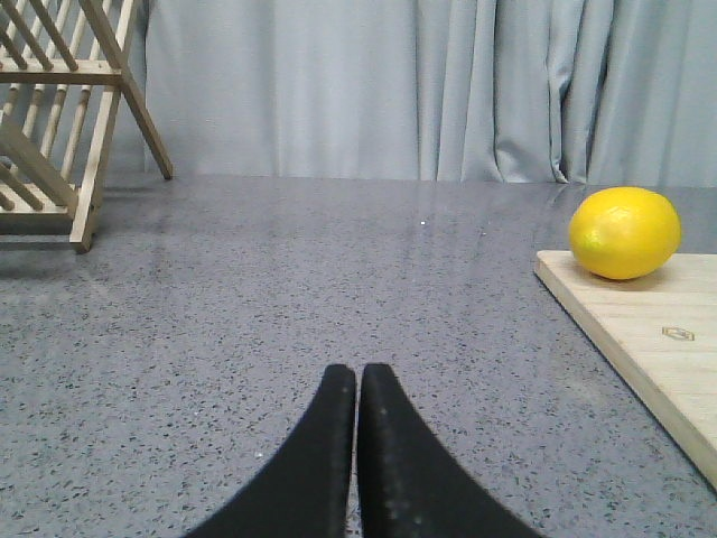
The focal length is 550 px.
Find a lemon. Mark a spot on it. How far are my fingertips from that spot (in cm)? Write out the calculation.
Where the fingertips would meet: at (357, 403), depth: about 11.6 cm
Lemon: at (624, 231), depth: about 36.2 cm
Ahead = object depth - fingertip depth = 36.2 - 11.6 = 24.6 cm
Right of the fingertips: about 17.3 cm
Down from the fingertips: about -4.3 cm
Total distance = sqrt(ahead^2 + right^2 + down^2) = sqrt(24.6^2 + 17.3^2 + (-4.3)^2) = 30.4 cm
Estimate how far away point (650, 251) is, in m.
0.363
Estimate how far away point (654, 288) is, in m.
0.383
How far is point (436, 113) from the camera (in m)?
0.740
